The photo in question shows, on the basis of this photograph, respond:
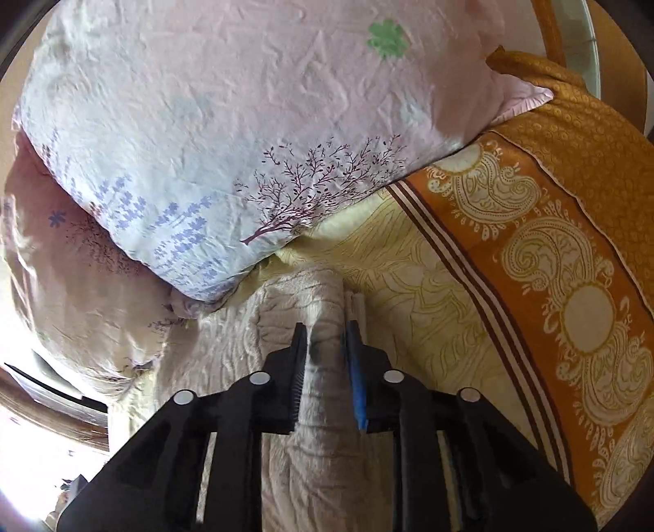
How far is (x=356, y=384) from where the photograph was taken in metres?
0.080

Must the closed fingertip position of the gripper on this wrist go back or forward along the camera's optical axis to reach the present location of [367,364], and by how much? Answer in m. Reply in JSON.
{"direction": "back", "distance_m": 0.042}

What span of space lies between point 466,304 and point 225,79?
0.176 meters

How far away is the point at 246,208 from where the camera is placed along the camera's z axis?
166 millimetres

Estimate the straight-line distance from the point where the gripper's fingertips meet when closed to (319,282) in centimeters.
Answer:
3.3

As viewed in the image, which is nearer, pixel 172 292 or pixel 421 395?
pixel 421 395

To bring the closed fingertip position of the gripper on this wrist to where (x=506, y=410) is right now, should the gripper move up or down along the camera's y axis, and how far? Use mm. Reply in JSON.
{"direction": "down", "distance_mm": 38}

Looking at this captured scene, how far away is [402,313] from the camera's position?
5.58 inches

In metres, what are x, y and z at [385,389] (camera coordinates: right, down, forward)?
(0.019, 0.041, 0.074)

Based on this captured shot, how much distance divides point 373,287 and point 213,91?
0.488ft

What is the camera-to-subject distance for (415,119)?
0.130m

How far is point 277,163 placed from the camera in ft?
0.461

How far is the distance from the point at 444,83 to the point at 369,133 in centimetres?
6.2

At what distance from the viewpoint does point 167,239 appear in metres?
0.186

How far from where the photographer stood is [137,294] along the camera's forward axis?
0.242 metres

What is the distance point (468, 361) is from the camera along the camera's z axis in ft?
0.370

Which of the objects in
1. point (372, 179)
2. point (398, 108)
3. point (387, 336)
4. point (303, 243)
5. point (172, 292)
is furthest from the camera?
point (172, 292)

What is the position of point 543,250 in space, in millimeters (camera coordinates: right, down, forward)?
(130, -9, 109)

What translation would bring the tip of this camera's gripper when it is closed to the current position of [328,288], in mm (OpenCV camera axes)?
(0, -24, 12)

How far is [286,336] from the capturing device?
13.8cm

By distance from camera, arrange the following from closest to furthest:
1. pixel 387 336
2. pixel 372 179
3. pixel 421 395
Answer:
pixel 421 395, pixel 387 336, pixel 372 179

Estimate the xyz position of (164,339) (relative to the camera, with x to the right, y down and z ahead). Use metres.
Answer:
(-0.227, 0.103, 0.289)

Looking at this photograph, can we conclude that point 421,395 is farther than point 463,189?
No

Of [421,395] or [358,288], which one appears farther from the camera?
[358,288]

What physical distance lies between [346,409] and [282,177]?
0.445ft

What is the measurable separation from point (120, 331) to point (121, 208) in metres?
0.190

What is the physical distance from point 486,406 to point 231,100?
0.548ft
